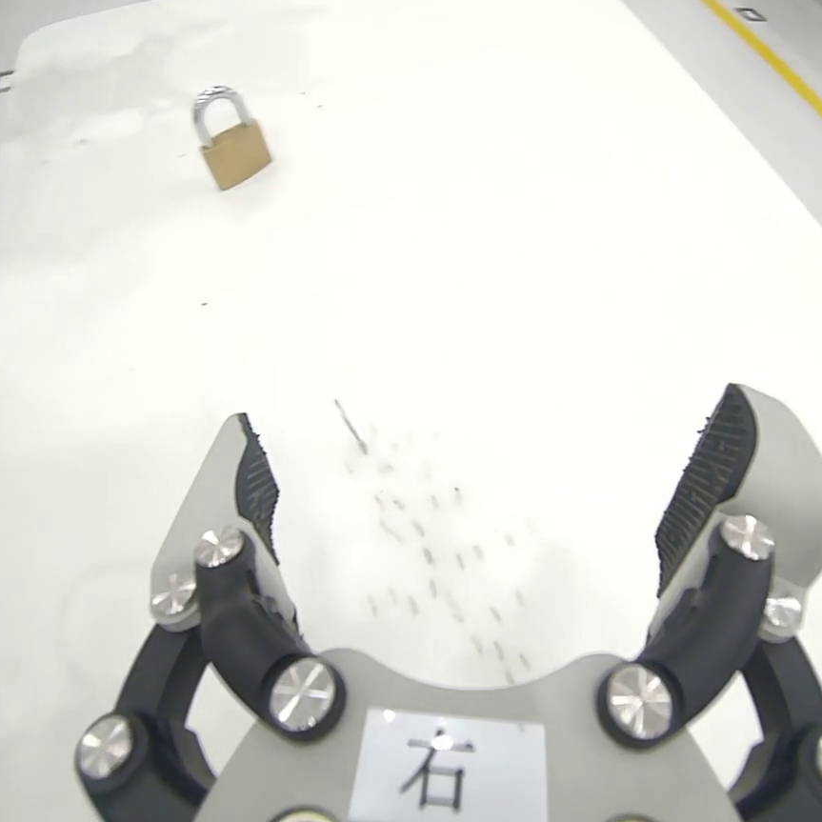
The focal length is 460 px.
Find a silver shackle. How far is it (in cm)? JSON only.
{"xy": [209, 94], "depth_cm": 29.0}
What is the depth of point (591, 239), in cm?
30.7
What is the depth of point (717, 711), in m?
0.196
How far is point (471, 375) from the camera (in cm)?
26.1
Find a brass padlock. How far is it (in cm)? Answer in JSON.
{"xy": [234, 153], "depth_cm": 30.3}
